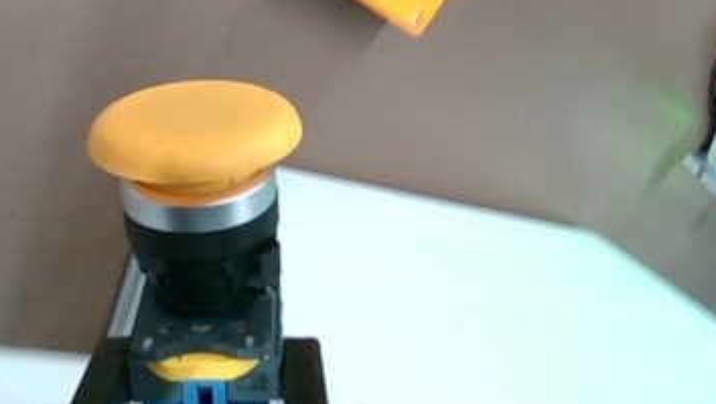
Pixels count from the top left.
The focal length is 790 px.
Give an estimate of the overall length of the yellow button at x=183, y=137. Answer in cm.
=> 3.9
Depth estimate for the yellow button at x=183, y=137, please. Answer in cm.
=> 14.1
